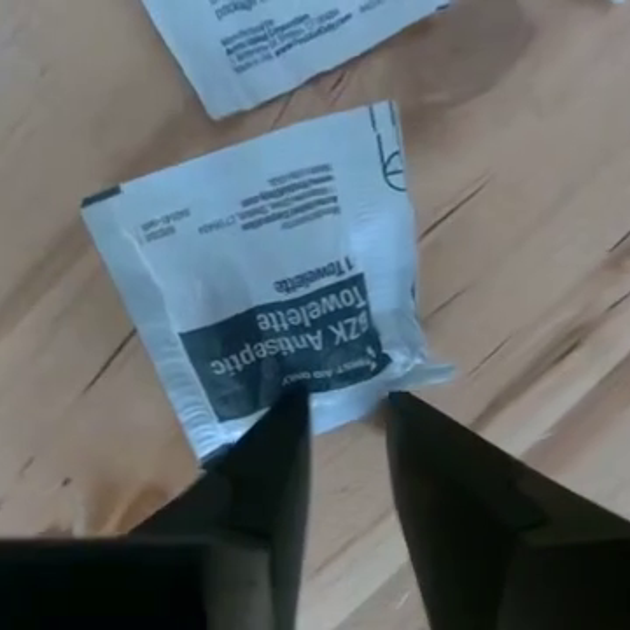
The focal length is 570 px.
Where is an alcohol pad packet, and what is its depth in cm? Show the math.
Position in the image: (252, 238)
Opposite edges: (234, 148), (329, 427)
Span in the image = √((329 - 234)² + (427 - 148)²) = 295 px
Physical span ≈ 5.5 cm
Depth = focal length · physical span / span in the image = 570 · 5.5 / 295 = 10.6 cm
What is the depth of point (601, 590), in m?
0.043
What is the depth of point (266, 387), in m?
0.106
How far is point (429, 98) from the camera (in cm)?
10.7
